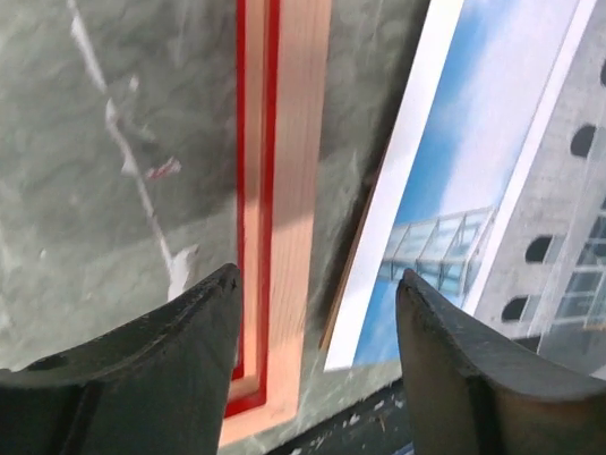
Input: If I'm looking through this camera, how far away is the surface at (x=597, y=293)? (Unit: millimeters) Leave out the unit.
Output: 306
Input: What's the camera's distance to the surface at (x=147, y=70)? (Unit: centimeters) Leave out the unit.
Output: 14.1
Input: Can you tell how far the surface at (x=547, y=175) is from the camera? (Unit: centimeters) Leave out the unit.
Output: 23.0
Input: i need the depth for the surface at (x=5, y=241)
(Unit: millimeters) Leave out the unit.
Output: 146
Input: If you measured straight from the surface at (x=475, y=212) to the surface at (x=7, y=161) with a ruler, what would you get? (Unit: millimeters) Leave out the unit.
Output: 178
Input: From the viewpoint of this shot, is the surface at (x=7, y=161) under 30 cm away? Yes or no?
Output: Yes
